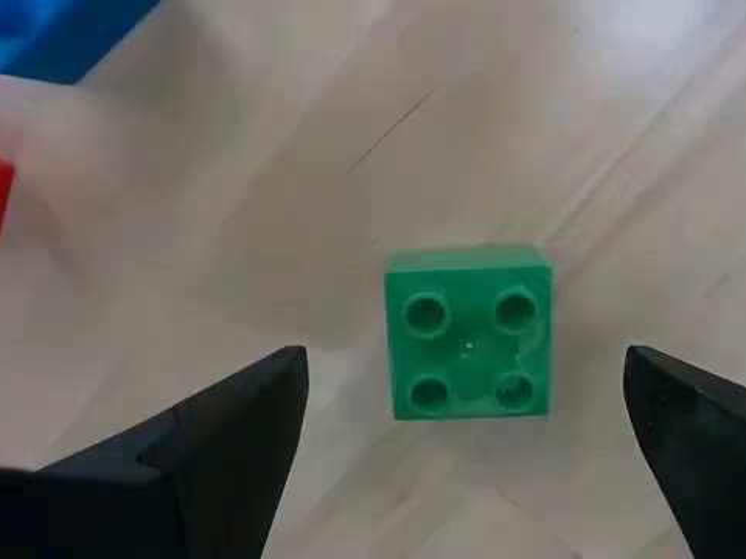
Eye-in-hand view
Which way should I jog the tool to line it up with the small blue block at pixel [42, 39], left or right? Left, judging by the image.
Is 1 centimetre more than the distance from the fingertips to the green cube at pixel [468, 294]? No.
